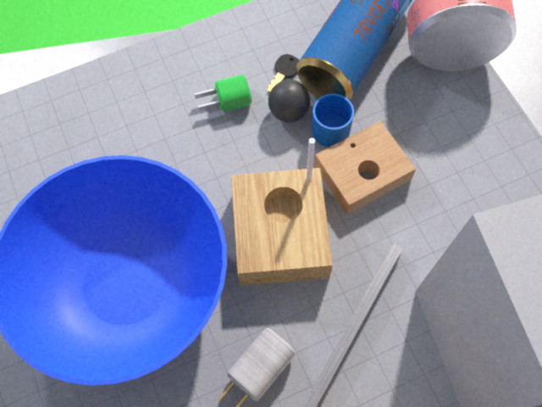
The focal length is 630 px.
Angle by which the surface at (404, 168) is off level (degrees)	1°
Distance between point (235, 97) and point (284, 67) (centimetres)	5.9 cm
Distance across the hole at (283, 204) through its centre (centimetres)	2.9 cm
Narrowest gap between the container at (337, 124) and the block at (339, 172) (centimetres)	0.5 cm
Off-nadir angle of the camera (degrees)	23°
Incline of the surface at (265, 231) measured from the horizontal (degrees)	0°
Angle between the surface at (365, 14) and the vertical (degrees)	78°
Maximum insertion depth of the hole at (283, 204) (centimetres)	1.5 cm
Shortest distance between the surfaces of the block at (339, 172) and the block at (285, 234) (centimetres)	0.6 cm
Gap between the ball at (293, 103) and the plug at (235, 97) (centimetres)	1.5 cm
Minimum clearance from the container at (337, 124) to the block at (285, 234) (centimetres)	3.5 cm
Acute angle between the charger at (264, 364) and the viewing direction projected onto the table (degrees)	43°
